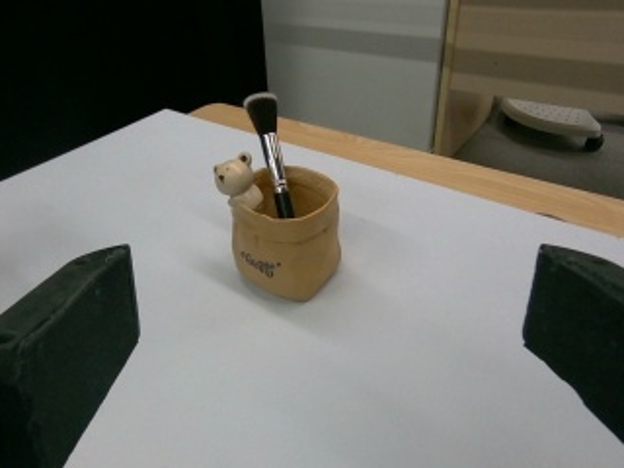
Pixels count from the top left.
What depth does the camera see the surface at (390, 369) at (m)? 0.269 m
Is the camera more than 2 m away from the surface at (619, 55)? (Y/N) N
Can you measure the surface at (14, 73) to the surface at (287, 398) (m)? 1.098 m
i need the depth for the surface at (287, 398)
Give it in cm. 25.6 cm
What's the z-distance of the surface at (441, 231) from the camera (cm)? 37.7 cm
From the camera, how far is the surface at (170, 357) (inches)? 11.2 in
